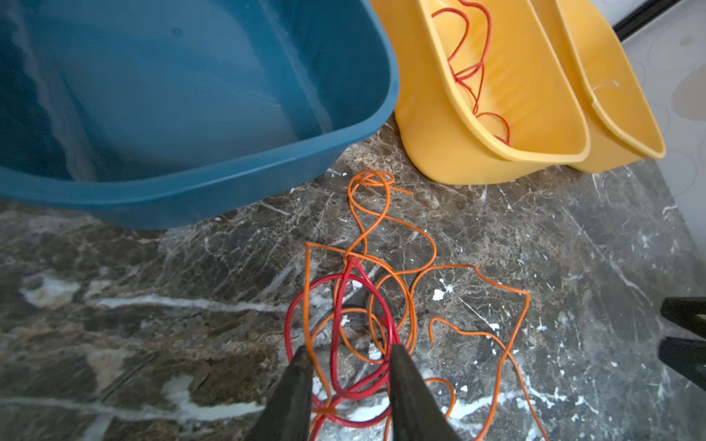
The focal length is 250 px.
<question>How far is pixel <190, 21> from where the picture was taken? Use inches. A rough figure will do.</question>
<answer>6 inches.</answer>
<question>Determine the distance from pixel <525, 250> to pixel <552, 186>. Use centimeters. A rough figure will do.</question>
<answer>11 centimeters.</answer>
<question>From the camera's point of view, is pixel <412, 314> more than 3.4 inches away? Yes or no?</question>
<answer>Yes.</answer>
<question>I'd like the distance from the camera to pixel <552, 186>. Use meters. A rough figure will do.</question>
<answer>0.29 meters.</answer>
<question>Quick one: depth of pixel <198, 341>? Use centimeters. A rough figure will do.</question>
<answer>11 centimeters.</answer>
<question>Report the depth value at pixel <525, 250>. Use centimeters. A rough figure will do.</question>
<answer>23 centimeters.</answer>
